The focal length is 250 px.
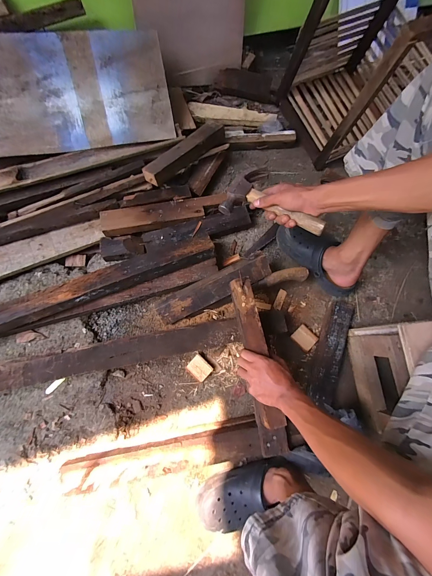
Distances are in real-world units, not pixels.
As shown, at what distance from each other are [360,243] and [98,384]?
0.76 meters

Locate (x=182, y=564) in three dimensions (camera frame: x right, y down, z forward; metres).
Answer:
(-0.080, 0.659, 0.594)

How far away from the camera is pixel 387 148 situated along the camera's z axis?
48.7 cm

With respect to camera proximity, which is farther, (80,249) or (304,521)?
(80,249)

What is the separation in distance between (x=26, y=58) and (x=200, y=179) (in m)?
0.51

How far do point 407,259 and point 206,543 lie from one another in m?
0.97

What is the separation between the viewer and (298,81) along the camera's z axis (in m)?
0.86

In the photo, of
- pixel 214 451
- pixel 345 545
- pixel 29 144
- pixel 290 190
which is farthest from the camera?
pixel 29 144

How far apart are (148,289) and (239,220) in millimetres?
331

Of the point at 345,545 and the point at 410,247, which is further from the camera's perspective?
the point at 410,247

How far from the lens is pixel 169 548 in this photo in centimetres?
59.8

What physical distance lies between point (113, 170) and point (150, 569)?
101.4 cm

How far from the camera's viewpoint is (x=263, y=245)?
0.77 m

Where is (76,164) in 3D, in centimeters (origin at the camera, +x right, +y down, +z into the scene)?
(-40.0, -35.3, 71.4)

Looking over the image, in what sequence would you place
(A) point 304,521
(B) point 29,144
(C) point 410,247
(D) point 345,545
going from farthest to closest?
(C) point 410,247 → (B) point 29,144 → (A) point 304,521 → (D) point 345,545

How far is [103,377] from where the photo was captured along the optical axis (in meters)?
0.68

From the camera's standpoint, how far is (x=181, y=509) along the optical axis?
2.041 ft

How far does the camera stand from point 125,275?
627 millimetres

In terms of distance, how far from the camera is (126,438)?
2.070 ft

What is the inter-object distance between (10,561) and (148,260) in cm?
76.5

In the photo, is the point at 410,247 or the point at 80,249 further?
the point at 410,247

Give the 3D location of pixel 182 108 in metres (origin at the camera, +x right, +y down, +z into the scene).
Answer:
(-0.108, -0.574, 0.798)

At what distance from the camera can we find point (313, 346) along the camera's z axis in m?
0.72
